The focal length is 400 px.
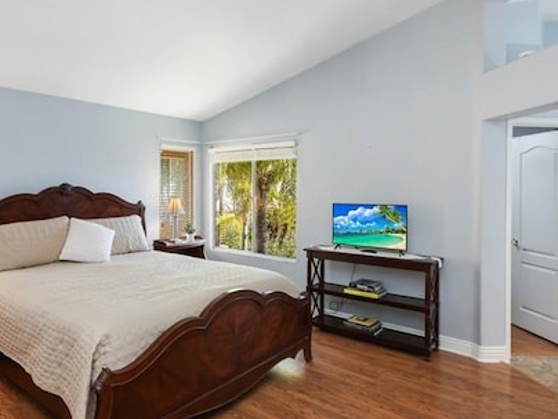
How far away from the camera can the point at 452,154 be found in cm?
369

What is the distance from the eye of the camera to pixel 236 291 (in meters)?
2.56

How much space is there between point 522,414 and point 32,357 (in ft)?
9.66

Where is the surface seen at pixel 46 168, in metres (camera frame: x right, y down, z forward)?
(-2.23, -0.39, 3.54)

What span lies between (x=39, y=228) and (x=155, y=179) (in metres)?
1.70

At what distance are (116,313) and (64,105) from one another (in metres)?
2.61

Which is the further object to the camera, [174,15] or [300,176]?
[300,176]

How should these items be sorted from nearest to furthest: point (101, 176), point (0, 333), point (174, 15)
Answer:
1. point (0, 333)
2. point (174, 15)
3. point (101, 176)

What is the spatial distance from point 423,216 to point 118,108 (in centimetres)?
329

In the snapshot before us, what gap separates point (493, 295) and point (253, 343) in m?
2.09

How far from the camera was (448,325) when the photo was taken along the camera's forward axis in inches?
150

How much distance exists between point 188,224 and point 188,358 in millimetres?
3047

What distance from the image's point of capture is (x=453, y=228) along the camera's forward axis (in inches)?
147

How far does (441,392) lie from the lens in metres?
3.02

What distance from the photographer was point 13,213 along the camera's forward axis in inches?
127

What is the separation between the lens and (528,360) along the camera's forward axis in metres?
3.66

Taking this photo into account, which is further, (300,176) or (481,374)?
(300,176)

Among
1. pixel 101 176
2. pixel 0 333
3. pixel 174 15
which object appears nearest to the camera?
pixel 0 333

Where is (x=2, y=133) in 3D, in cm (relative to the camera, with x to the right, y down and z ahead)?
(-244, -67, 318)

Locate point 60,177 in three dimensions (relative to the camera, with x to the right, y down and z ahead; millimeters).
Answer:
(-2157, -310, 3669)

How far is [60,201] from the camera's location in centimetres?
359

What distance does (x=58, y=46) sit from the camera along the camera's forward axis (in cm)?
283

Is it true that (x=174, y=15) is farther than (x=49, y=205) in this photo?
No
